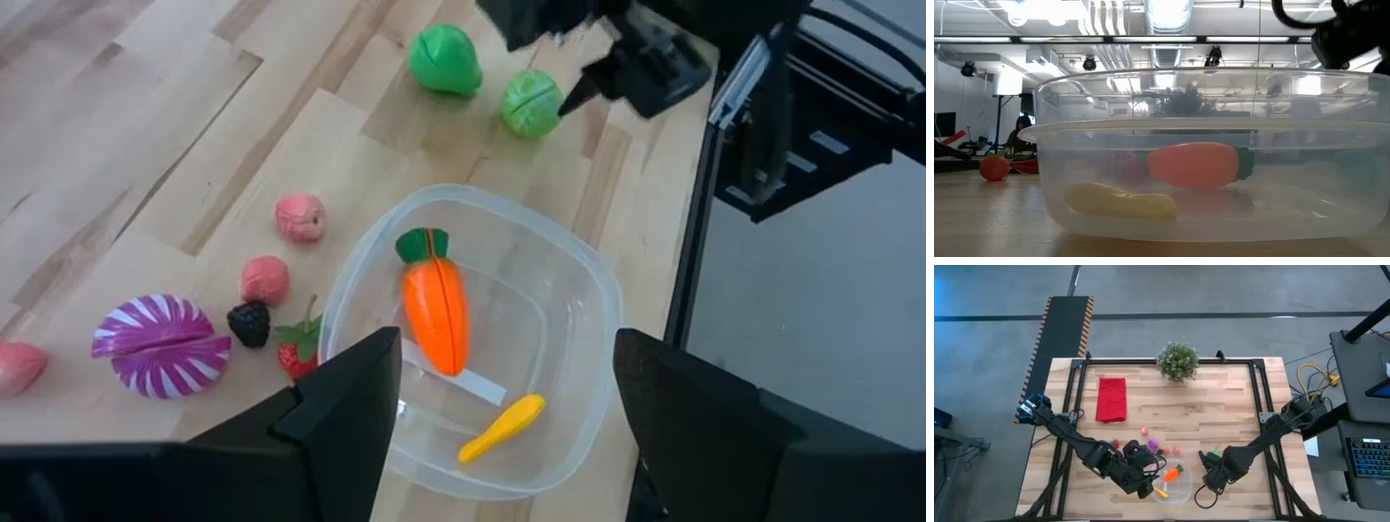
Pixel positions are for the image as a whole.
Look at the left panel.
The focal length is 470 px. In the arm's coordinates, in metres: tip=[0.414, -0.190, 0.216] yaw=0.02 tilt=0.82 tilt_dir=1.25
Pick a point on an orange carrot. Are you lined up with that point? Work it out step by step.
Orange carrot: pixel (436, 307)
Where the gripper would land if lowered straight down: (373, 420)
Error right in the picture ~ 0.025 m
Error up in the picture ~ 0.061 m
Picture right, in the arm's axes = (cos(yaw), sin(yaw)) = (cos(0.02), sin(0.02)) = (1.000, 0.020)
Picture up, in the arm's axes = (-sin(yaw), cos(yaw)) = (-0.020, 1.000)
Move = error right * picture right + error up * picture up = 0.025 * (1.000, 0.020) + 0.061 * (-0.020, 1.000) = (0.024, 0.061) m
Goal = tip + move = (0.414, -0.190) + (0.024, 0.061) = (0.438, -0.129) m
Distance to move = sqrt(0.024**2 + 0.061**2) = 0.066 m
Lined up (within 0.02 m)? 0.066 >= 0.02, so no
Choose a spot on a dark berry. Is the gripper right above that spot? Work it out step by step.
Dark berry: pixel (249, 324)
Where the gripper would land if lowered straight down: (373, 420)
Error right in the picture ~ -0.076 m
Error up in the picture ~ 0.048 m
Picture right, in the arm's axes = (cos(yaw), sin(yaw)) = (cos(0.02), sin(0.02)) = (1.000, 0.020)
Picture up, in the arm's axes = (-sin(yaw), cos(yaw)) = (-0.020, 1.000)
Move = error right * picture right + error up * picture up = -0.076 * (1.000, 0.020) + 0.048 * (-0.020, 1.000) = (-0.077, 0.046) m
Goal = tip + move = (0.414, -0.190) + (-0.077, 0.046) = (0.337, -0.144) m
Distance to move = sqrt((-0.077)**2 + 0.046**2) = 0.090 m
Lined up (within 0.02 m)? 0.090 >= 0.02, so no
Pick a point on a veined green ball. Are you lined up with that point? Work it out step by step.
Veined green ball: pixel (534, 101)
Where the gripper would land if lowered straight down: (373, 420)
Error right in the picture ~ 0.098 m
Error up in the picture ~ 0.234 m
Picture right, in the arm's axes = (cos(yaw), sin(yaw)) = (cos(0.02), sin(0.02)) = (1.000, 0.020)
Picture up, in the arm's axes = (-sin(yaw), cos(yaw)) = (-0.020, 1.000)
Move = error right * picture right + error up * picture up = 0.098 * (1.000, 0.020) + 0.234 * (-0.020, 1.000) = (0.093, 0.236) m
Goal = tip + move = (0.414, -0.190) + (0.093, 0.236) = (0.507, 0.046) m
Distance to move = sqrt(0.093**2 + 0.236**2) = 0.254 m
Lined up (within 0.02 m)? 0.254 >= 0.02, so no
